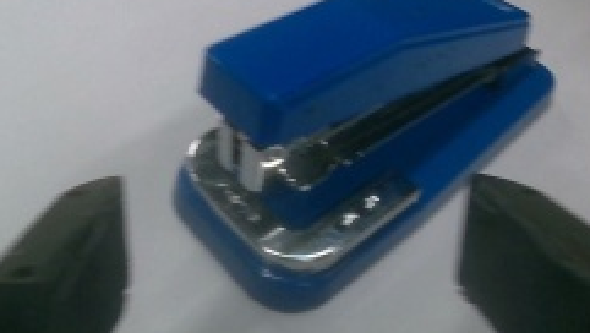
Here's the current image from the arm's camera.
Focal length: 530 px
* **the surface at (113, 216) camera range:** 3.4 inches
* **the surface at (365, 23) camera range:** 4.9 inches
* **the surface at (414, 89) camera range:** 5.5 inches
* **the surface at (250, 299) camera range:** 5.4 inches
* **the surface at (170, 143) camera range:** 6.7 inches
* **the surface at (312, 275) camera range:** 5.2 inches
